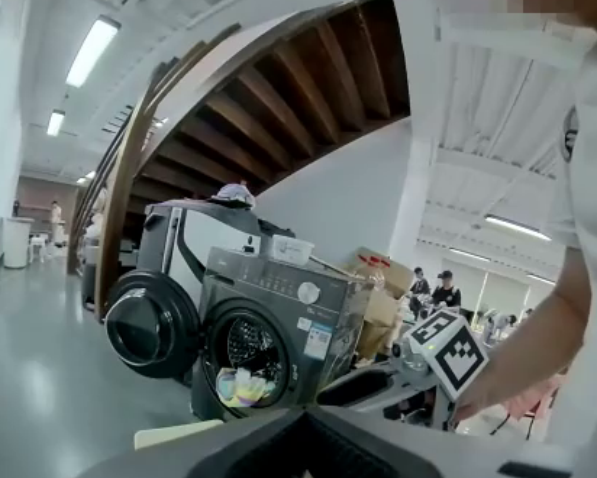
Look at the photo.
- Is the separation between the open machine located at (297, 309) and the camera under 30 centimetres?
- No.
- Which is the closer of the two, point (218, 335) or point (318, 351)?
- Point (318, 351).
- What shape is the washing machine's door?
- Round
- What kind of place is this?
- A large indoor room with a staircase
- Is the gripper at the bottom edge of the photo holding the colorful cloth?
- No, the colorful cloth is in the opening of the washing machine.
